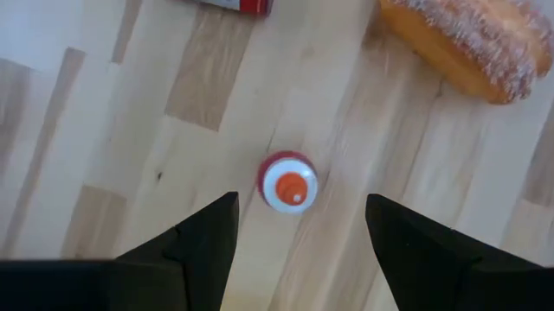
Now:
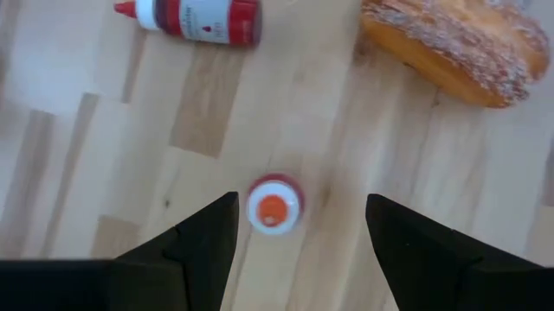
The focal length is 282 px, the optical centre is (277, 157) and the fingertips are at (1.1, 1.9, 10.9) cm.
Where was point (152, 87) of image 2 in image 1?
[148, 49]
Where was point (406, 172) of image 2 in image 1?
[404, 161]
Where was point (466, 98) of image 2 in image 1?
[469, 91]
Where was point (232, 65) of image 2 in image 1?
[238, 34]
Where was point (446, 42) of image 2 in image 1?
[465, 34]
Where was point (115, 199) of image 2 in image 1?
[101, 167]
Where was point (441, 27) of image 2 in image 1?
[462, 17]
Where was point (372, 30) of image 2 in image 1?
[388, 12]
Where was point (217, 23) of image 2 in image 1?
out of view
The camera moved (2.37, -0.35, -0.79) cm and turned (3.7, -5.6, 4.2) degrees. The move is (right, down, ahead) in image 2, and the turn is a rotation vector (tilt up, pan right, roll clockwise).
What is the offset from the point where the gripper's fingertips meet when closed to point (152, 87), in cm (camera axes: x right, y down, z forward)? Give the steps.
Match in image 1: (148, 49)
Lens distortion: small
Without the rotation = (148, 49) rotated by (-3.7, 5.6, -4.2) degrees = (176, 81)
Parallax in x = 176 − 152 = 24 px
Pixels from centre = 176 − 277 = -101 px
Depth = (focal length × move right − pixels from centre × move ahead) ÷ parallax = (282 × 2.37 − (-101) × (-0.79)) ÷ 24 = (668.34 − 79.79) ÷ 24 = 588.55 ÷ 24 = 24.5 cm
Right of the camera = (x − centre x) × depth ÷ focal length = (152 − 277) × 24.5 ÷ 282 = -10.9 cm
Down from the camera = (y − centre y) × depth ÷ focal length = (87 − 157) × 24.5 ÷ 282 = -6.1 cm
Offset = (right, down, depth) − fingertips = (-10.9, -6.1, 24.5) − (1.1, 1.9, 10.9) = (-12.0, -8.0, 13.6) cm
Between the fingers? no
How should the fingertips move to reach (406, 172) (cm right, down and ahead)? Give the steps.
Match in image 1: (404, 161)
Lens distortion: small
Without the rotation = (404, 161) rotated by (-3.7, 5.6, -4.2) degrees = (440, 169)
Parallax in x = 440 − 406 = 34 px
Pixels from centre = 440 − 277 = 163 px
Depth = (focal length × move right − pixels from centre × move ahead) ÷ parallax = (282 × 2.37 − 163 × (-0.79)) ÷ 34 = (668.34 − (-128.77)) ÷ 34 = 797.11 ÷ 34 = 23.4 cm
Right of the camera = (x − centre x) × depth ÷ focal length = (406 − 277) × 23.4 ÷ 282 = 10.7 cm
Down from the camera = (y − centre y) × depth ÷ focal length = (172 − 157) × 23.4 ÷ 282 = 1.2 cm
Offset = (right, down, depth) − fingertips = (10.7, 1.2, 23.4) − (1.1, 1.9, 10.9) = (9.6, -0.7, 12.5) cm
Between the fingers? no
